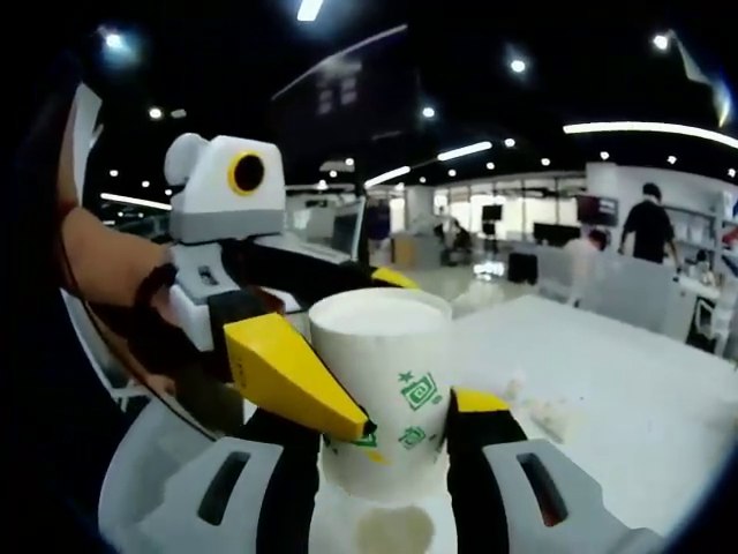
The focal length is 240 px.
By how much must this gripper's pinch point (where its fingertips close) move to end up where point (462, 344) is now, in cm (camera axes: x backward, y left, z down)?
(-51.6, -21.9, 12.4)

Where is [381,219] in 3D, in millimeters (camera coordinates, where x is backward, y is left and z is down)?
(-6079, -1, -1544)

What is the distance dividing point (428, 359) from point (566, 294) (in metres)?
2.123

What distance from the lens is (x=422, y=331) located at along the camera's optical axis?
0.072 m

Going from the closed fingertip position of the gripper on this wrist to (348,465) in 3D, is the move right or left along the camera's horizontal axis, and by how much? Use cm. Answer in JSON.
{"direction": "left", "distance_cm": 2.5}

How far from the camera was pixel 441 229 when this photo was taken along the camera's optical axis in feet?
18.341

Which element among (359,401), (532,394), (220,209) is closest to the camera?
(359,401)

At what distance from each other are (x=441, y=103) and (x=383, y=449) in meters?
3.674

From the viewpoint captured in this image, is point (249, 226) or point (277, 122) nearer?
point (249, 226)

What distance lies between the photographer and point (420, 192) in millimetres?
5634

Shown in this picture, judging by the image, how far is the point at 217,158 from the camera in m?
0.102

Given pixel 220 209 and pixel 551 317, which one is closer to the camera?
pixel 220 209

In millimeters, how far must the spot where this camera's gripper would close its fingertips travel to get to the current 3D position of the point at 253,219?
131

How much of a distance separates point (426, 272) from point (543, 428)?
497.6 centimetres

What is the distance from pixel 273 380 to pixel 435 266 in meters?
5.595

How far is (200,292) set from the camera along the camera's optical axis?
0.080 meters

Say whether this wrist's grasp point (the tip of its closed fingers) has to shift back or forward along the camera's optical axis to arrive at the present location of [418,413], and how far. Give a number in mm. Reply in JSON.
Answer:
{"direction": "back", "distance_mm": 53}

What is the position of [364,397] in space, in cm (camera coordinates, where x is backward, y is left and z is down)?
(-7.1, 0.5, 3.7)

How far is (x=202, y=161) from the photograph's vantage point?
98 millimetres

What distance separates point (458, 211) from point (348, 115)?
18.298 feet

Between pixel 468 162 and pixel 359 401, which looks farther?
pixel 468 162

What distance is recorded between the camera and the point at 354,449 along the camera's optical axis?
7.6 centimetres

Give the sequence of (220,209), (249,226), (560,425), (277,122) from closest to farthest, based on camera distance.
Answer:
1. (220,209)
2. (249,226)
3. (560,425)
4. (277,122)

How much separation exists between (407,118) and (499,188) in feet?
18.409

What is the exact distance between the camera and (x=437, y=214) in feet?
18.525

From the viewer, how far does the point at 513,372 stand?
1.586 ft

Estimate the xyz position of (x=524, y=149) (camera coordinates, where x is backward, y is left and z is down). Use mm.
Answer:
(-3619, -2754, -2528)
